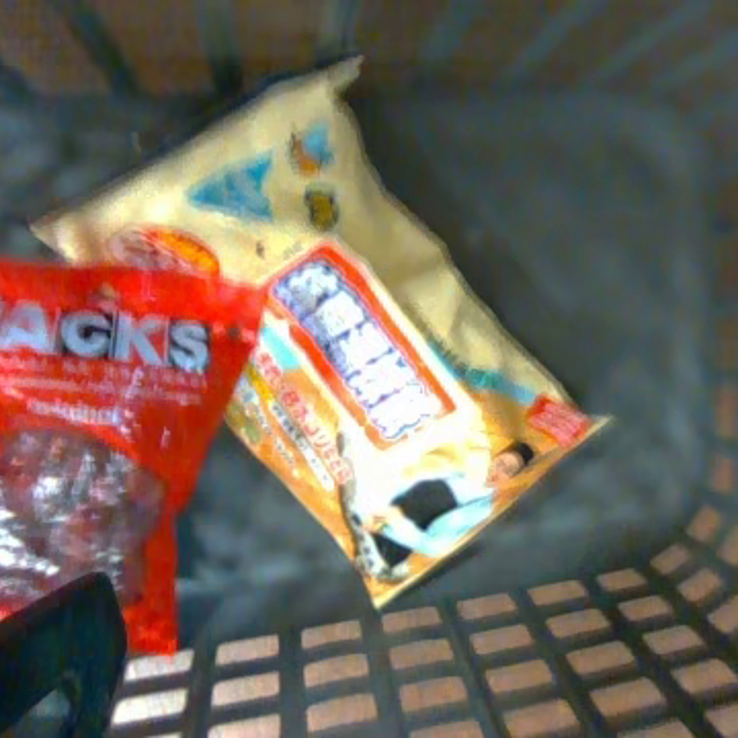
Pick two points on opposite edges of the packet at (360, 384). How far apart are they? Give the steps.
Actual size ≈ 18.9 cm
Edges: (192, 140), (468, 540)
Size in pixels = √((468 - 192)² + (540 - 140)²) = 486 px
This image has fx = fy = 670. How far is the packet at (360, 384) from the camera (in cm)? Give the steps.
Depth = focal length · actual size / size in pixels = 670 · 18.9 / 486 = 26.1 cm
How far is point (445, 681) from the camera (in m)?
0.265
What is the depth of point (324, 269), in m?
0.254
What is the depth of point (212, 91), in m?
0.249
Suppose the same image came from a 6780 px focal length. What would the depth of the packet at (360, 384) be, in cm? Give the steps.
Depth = focal length · actual size / size in pixels = 6780 · 18.9 / 486 = 263.7 cm
